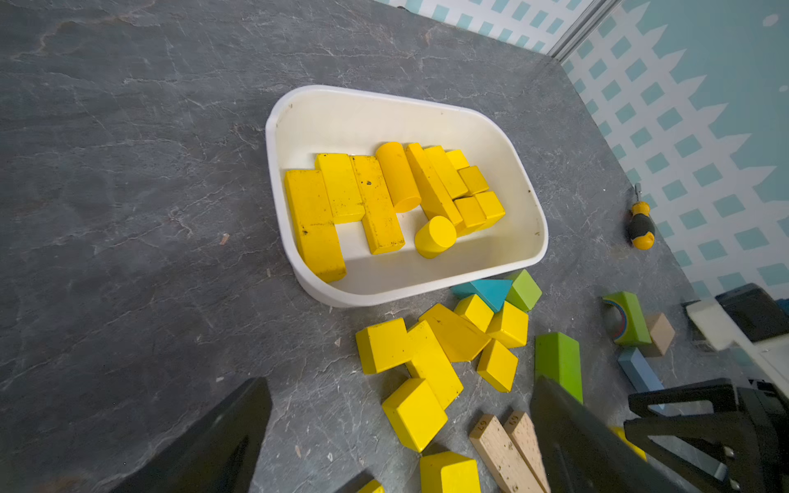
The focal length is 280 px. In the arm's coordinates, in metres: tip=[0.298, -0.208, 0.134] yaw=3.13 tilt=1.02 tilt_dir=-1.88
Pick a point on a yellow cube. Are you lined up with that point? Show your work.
Yellow cube: pixel (412, 408)
Where the gripper would land if lowered vertically: (323, 394)
Offset right in the image: about 0.054 m
Offset up in the image: about -0.007 m
Image right, in the arm's axes = (cos(yaw), sin(yaw)) = (cos(3.13), sin(3.13)) = (-1.000, 0.012)
Image up, in the arm's axes = (-sin(yaw), cos(yaw)) = (-0.012, -1.000)
Move = offset right * image right + offset up * image up = 0.054 * (-1.000, 0.012) + (-0.007) * (-0.012, -1.000) = (-0.054, 0.008) m
Target = tip + move = (0.298, -0.208) + (-0.054, 0.008) = (0.244, -0.200) m
Distance to move = sqrt((-0.054)^2 + 0.008^2) = 0.055 m
Lined up (within 0.02 m)? 0.055 >= 0.02, so no
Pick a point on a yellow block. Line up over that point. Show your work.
Yellow block: pixel (379, 221)
Where the gripper would land if lowered vertically: (323, 394)
Offset right in the image: about 0.029 m
Offset up in the image: about 0.127 m
Image right, in the arm's axes = (cos(yaw), sin(yaw)) = (cos(3.13), sin(3.13)) = (-1.000, 0.012)
Image up, in the arm's axes = (-sin(yaw), cos(yaw)) = (-0.012, -1.000)
Move = offset right * image right + offset up * image up = 0.029 * (-1.000, 0.012) + 0.127 * (-0.012, -1.000) = (-0.031, -0.127) m
Target = tip + move = (0.298, -0.208) + (-0.031, -0.127) = (0.267, -0.335) m
Distance to move = sqrt((-0.031)^2 + (-0.127)^2) = 0.131 m
Lined up before the move (within 0.02 m)? 0.131 >= 0.02, so no
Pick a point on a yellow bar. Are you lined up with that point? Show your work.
Yellow bar: pixel (333, 165)
Where the gripper would land if lowered vertically: (323, 394)
Offset right in the image: about -0.017 m, after correcting for the viewing angle (in raw pixels, the point is right of the landing spot)
Offset up in the image: about 0.171 m
Image right, in the arm's axes = (cos(yaw), sin(yaw)) = (cos(3.13), sin(3.13)) = (-1.000, 0.012)
Image up, in the arm's axes = (-sin(yaw), cos(yaw)) = (-0.012, -1.000)
Move = offset right * image right + offset up * image up = -0.017 * (-1.000, 0.012) + 0.171 * (-0.012, -1.000) = (0.015, -0.171) m
Target = tip + move = (0.298, -0.208) + (0.015, -0.171) = (0.313, -0.379) m
Distance to move = sqrt(0.015^2 + (-0.171)^2) = 0.172 m
Lined up (within 0.02 m)? 0.172 >= 0.02, so no
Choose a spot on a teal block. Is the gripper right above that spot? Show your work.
Teal block: pixel (491, 290)
Where the gripper would land if lowered vertically: (323, 394)
Offset right in the image: about 0.139 m
Offset up in the image: about 0.081 m
Image right, in the arm's axes = (cos(yaw), sin(yaw)) = (cos(3.13), sin(3.13)) = (-1.000, 0.012)
Image up, in the arm's axes = (-sin(yaw), cos(yaw)) = (-0.012, -1.000)
Move = offset right * image right + offset up * image up = 0.139 * (-1.000, 0.012) + 0.081 * (-0.012, -1.000) = (-0.140, -0.079) m
Target = tip + move = (0.298, -0.208) + (-0.140, -0.079) = (0.158, -0.287) m
Distance to move = sqrt((-0.140)^2 + (-0.079)^2) = 0.161 m
Lined up (within 0.02 m)? 0.161 >= 0.02, so no
